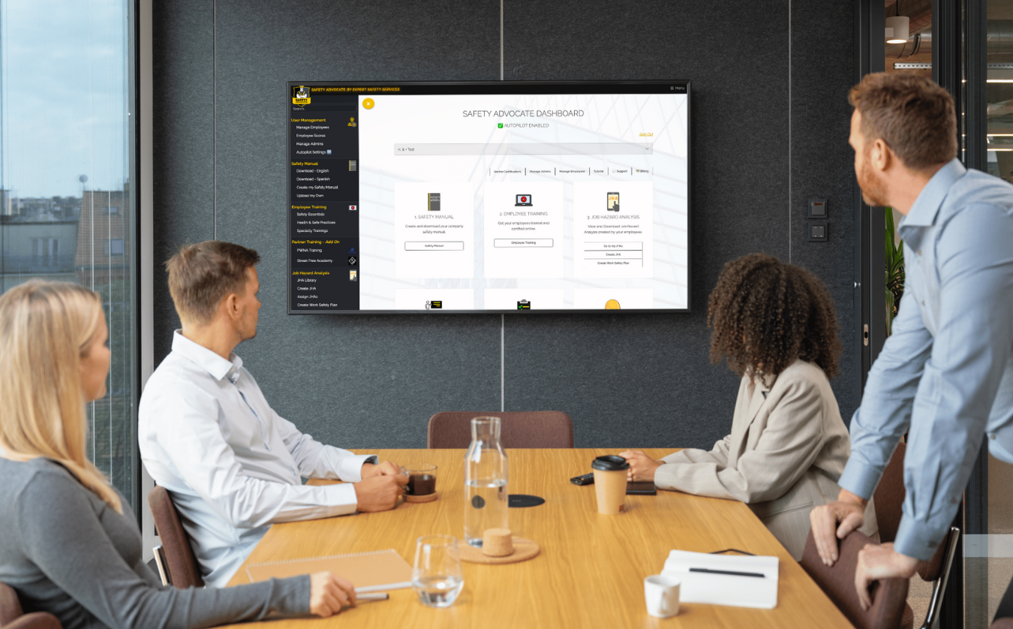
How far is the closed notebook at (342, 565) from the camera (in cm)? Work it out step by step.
Endpoints: (251, 582), (409, 565)
Physical size ≈ 28.2 cm
Size in the image = √((409 − 251)² + (582 − 565)²) = 159 px
Focal length ≈ 790 px
Distance = focal length × physical size ÷ size in the image = 790 × 28.2 ÷ 159 = 140.1 cm
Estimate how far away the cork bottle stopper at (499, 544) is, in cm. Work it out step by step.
Endpoints: (481, 547), (513, 547)
Physical size ≈ 5.8 cm
Size in the image = 513 − 481 = 32 px
Distance = focal length × physical size ÷ size in the image = 790 × 5.8 ÷ 32 = 143.2 cm
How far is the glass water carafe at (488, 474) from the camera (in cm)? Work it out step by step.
Endpoints: (482, 417), (482, 547)
Physical size ≈ 24.8 cm
Size in the image = 547 − 417 = 130 px
Distance = focal length × physical size ÷ size in the image = 790 × 24.8 ÷ 130 = 150.7 cm
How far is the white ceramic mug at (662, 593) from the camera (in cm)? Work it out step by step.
Endpoints: (662, 574), (662, 618)
Physical size ≈ 6.6 cm
Size in the image = 618 − 574 = 44 px
Distance = focal length × physical size ÷ size in the image = 790 × 6.6 ÷ 44 = 118.5 cm
